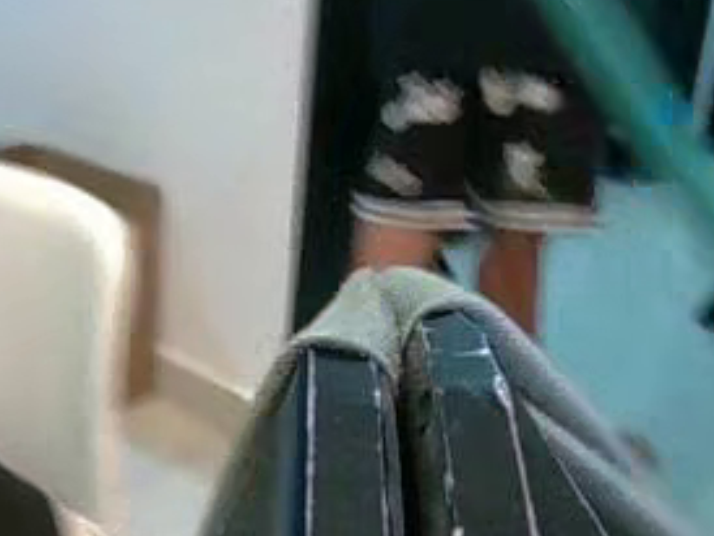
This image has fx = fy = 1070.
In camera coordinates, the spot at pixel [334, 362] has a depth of 3.5 inches.
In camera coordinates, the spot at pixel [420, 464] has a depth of 3.3 inches.
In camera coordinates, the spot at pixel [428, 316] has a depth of 3.8 inches.
